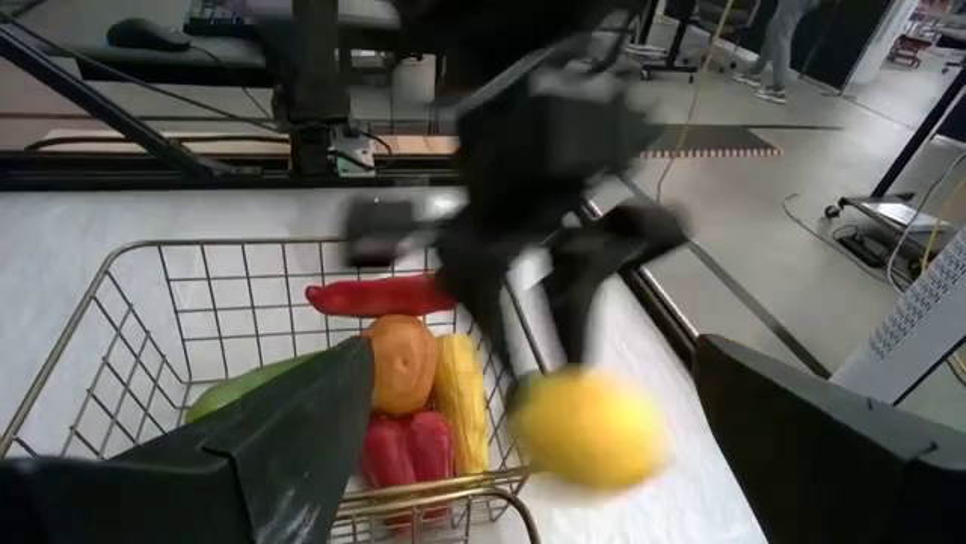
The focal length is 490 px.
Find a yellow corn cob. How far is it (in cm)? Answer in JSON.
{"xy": [458, 383], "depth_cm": 37.3}
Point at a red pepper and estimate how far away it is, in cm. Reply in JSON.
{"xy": [408, 295], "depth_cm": 38.0}
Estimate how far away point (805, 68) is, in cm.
496.9
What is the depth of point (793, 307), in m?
2.133
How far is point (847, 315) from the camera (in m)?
2.138
